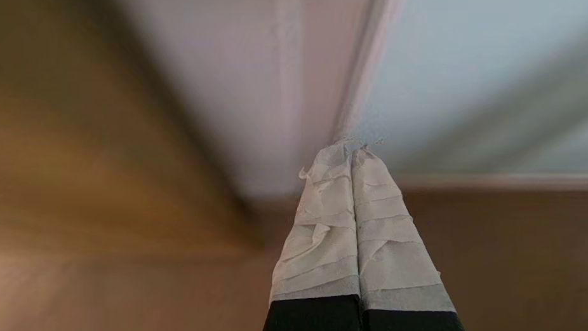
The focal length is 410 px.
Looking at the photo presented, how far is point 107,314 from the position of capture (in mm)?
783

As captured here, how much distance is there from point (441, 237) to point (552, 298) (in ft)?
0.822

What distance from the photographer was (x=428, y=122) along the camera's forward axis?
0.520m

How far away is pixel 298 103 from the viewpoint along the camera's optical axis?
42.0 centimetres

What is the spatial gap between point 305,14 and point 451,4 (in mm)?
111

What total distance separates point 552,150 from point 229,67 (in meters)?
0.540

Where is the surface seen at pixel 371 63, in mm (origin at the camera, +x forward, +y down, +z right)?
(385, -95, 72)

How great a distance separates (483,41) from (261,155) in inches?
12.24

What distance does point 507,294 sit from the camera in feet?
2.660

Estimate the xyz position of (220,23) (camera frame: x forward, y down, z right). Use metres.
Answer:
(0.289, -0.098, -0.051)

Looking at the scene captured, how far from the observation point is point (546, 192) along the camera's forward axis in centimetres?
85.0

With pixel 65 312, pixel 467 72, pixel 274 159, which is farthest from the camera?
pixel 65 312

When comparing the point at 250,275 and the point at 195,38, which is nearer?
the point at 195,38

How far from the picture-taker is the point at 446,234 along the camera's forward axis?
84.3 centimetres

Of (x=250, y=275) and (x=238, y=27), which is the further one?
(x=250, y=275)

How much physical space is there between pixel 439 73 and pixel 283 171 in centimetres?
30.6

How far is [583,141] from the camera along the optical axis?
59.0 centimetres

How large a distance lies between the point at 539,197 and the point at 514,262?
152 millimetres

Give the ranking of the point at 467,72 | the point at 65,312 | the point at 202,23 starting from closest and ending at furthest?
1. the point at 202,23
2. the point at 467,72
3. the point at 65,312

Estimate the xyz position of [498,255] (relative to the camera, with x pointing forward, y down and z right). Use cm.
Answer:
(83.2, 18.6, 42.2)

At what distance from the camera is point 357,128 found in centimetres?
54.8

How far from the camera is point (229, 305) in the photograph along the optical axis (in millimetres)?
797

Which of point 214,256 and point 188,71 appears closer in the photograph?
point 188,71
